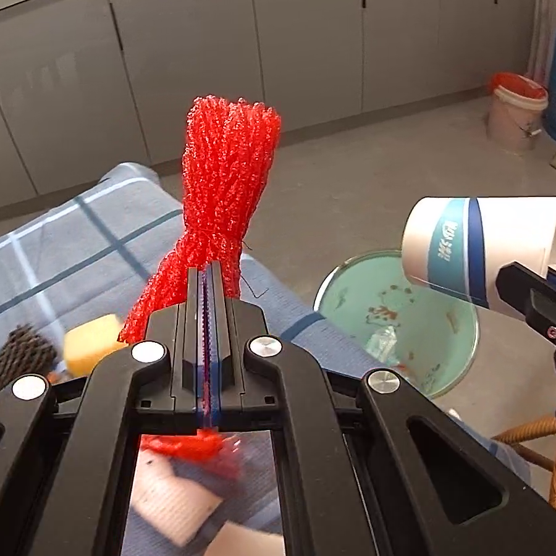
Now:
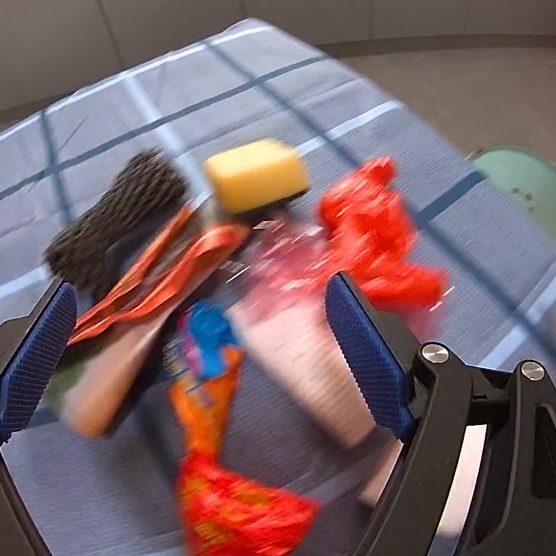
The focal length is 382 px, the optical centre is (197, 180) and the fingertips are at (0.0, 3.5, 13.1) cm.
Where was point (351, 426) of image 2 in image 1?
[183, 532]
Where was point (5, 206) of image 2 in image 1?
out of view
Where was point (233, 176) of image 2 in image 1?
[77, 358]
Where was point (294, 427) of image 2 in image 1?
[142, 533]
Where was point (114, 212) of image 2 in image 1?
out of view
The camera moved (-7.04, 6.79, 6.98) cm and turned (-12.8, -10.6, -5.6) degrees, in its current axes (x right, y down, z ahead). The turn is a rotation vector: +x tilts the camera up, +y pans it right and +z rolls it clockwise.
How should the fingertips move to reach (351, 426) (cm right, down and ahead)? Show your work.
Match in image 1: (183, 532)
Lens distortion: too large to triangulate
Depth by eye ≈ 14.0 cm
Right of the camera ≈ 7.1 cm
Down from the camera ≈ 11.5 cm
From the fingertips = (right, down, depth) − fingertips = (7.1, 11.5, 14.0) − (0.0, 3.5, 13.1) = (7.1, 8.0, 0.9) cm
Between the fingers? no
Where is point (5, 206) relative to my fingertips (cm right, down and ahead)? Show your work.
Match in image 1: out of view, so can't triangulate
Depth by eye ≈ 31.4 cm
Right of the camera ≈ -17.3 cm
Down from the camera ≈ 2.4 cm
From the fingertips = (right, down, depth) − fingertips = (-17.3, 2.4, 31.4) − (0.0, 3.5, 13.1) = (-17.3, -1.1, 18.3) cm
Between the fingers? no
